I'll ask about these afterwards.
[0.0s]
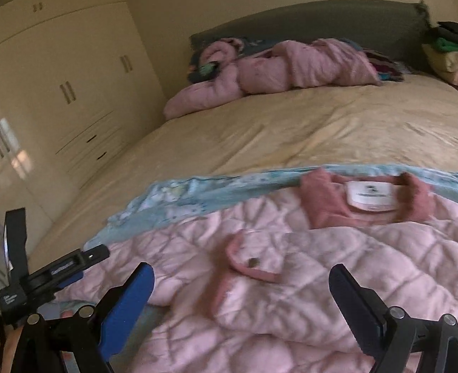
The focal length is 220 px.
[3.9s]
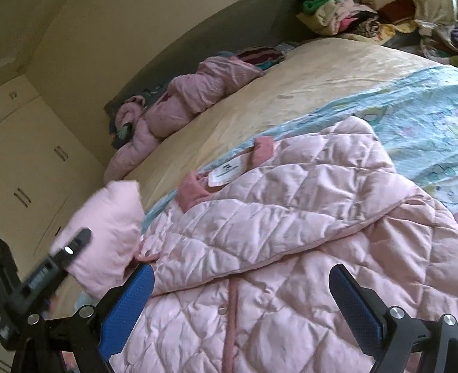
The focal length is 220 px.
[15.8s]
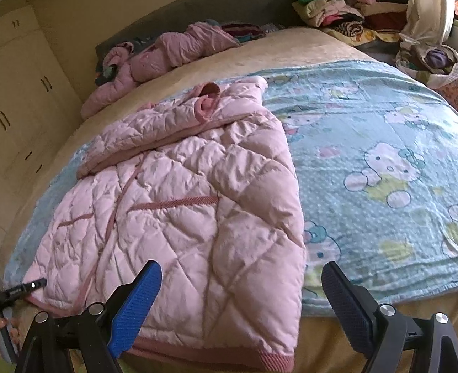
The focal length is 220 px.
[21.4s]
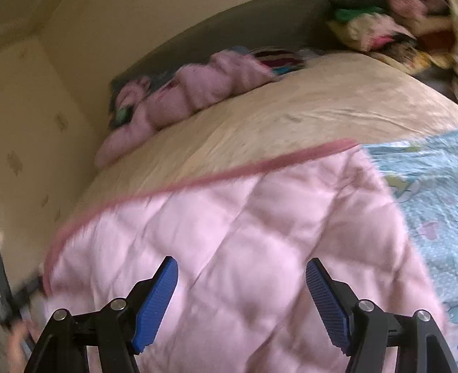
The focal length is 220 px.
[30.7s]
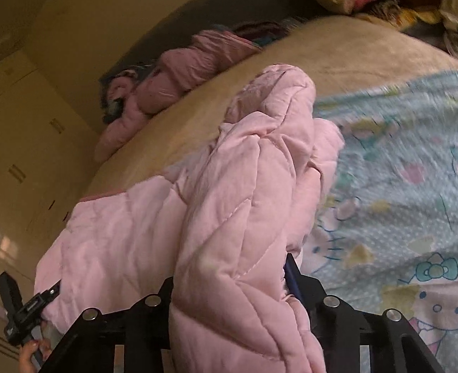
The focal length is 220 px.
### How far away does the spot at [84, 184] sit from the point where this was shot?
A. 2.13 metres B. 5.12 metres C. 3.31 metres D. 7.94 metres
A.

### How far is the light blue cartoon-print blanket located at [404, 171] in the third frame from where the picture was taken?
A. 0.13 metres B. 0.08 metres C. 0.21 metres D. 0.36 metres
C.

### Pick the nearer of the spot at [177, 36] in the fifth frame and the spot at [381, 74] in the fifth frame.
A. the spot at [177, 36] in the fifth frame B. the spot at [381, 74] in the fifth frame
B.

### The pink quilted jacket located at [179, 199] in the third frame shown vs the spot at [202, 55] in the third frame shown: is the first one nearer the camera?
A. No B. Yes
B.

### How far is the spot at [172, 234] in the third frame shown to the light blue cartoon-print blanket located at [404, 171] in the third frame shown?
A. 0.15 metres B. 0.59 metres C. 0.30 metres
C.

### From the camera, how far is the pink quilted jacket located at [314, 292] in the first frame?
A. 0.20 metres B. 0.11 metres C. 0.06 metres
A.

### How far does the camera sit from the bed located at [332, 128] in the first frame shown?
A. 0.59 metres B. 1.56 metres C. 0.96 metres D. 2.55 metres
A.

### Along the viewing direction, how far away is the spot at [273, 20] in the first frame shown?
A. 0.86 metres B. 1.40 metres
B.

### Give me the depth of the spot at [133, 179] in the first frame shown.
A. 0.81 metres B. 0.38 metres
A.

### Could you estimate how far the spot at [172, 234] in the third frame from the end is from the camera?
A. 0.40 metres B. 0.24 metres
B.

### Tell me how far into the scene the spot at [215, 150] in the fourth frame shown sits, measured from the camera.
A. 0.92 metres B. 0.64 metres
B.

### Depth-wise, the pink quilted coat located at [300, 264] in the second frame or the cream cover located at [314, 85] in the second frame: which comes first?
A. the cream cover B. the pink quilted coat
B.

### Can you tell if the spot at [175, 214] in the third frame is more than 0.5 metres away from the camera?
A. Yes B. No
B.

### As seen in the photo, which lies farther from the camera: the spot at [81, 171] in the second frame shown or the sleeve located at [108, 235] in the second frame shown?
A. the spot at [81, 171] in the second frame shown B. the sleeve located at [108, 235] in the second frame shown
A.

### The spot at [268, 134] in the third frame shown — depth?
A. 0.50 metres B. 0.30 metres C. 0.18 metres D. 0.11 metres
B.

